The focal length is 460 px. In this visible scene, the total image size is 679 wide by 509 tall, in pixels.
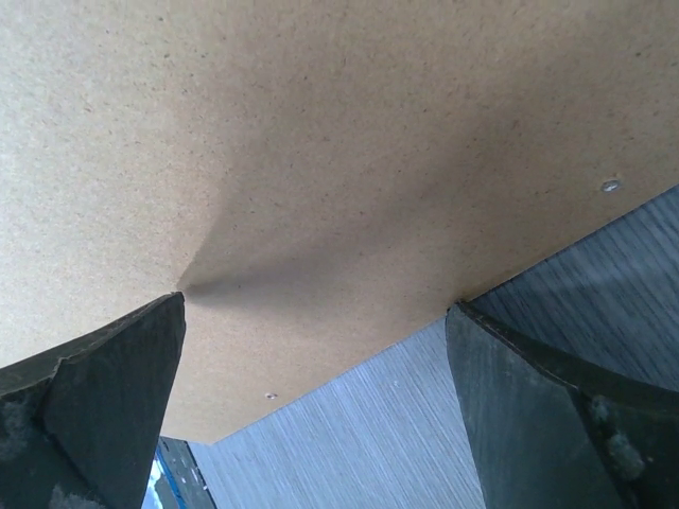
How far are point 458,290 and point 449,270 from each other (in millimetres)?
11

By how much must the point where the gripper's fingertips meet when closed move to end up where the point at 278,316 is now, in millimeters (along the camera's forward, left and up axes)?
(11, 12, -4)

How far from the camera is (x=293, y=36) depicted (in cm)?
7.9

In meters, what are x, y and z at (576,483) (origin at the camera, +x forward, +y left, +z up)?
(0.075, -0.038, -0.037)

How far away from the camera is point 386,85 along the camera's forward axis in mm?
86

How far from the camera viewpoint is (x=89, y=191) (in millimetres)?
111

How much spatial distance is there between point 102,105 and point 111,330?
52 mm

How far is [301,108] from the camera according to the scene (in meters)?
0.091

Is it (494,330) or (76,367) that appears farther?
(494,330)

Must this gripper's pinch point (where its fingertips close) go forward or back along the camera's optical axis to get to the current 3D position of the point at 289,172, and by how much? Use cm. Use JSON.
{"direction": "back", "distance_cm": 4.4}

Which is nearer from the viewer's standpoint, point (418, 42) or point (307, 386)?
point (418, 42)

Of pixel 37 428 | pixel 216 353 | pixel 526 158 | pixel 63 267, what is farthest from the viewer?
pixel 216 353

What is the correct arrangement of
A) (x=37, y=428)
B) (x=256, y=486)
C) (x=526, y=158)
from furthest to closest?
1. (x=256, y=486)
2. (x=526, y=158)
3. (x=37, y=428)

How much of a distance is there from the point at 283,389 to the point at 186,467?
7.86 inches

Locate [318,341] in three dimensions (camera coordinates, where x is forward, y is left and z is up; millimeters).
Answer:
(176, 8, -34)

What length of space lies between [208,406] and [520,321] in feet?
0.573

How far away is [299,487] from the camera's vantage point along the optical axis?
250 millimetres

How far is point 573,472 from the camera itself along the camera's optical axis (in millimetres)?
76

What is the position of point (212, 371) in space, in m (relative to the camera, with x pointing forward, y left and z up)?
(0.205, 0.057, -0.053)

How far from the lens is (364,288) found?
5.70 inches

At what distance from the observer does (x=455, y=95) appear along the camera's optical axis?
0.289 feet

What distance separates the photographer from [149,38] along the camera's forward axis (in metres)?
0.080

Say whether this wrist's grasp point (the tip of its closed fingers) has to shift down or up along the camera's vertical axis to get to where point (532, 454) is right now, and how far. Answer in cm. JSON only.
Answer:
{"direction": "down", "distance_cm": 2.2}

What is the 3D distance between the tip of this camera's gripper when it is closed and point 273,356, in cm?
5.0

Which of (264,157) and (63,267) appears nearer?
(264,157)

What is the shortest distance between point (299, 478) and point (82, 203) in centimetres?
19.5

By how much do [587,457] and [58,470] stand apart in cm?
8.8
